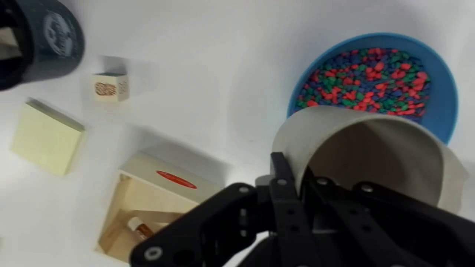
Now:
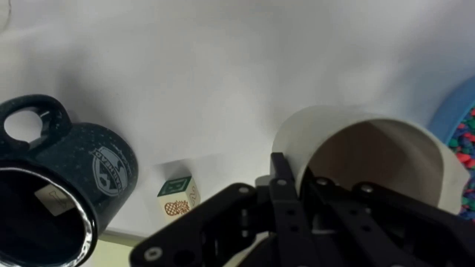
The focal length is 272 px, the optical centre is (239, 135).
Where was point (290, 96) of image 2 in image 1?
[219, 31]
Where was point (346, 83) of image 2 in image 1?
[260, 33]
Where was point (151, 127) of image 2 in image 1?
[105, 20]
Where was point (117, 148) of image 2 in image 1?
[71, 23]
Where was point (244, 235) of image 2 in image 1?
on the gripper
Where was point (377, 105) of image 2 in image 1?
[278, 59]
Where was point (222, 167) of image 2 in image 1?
[153, 73]
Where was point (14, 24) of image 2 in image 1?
out of view
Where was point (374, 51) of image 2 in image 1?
[285, 16]
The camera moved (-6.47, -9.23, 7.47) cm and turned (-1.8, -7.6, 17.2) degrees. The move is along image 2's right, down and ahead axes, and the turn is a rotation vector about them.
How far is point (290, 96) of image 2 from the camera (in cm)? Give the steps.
Match in image 1: (219, 31)
Lens distortion: small
Without the rotation = (219, 31) rotated by (1.8, 7.6, -17.2) degrees = (223, 27)
Parallax in y = 27 - 96 = -69 px
Pixels from centre = 27 - 135 = -108 px
Depth = (focal length × move down - pixels from centre × move ahead) / parallax = (272 × (-9.23) - (-108) × 7.47) / (-69) = (-2510.56 - (-806.76)) / (-69) = -1703.8 / (-69) = 24.7 cm
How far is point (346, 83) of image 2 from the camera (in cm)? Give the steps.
Match in image 1: (260, 33)
Lens distortion: small
Without the rotation = (260, 33) rotated by (1.8, 7.6, -17.2) degrees = (263, 15)
Parallax in x = 263 - 346 = -83 px
Pixels from centre = 263 - 239 = 24 px
Depth = (focal length × move right - pixels from centre × move ahead) / parallax = (272 × (-6.47) - 24 × 7.47) / (-83) = (-1759.84 - 179.28) / (-83) = -1939.12 / (-83) = 23.4 cm
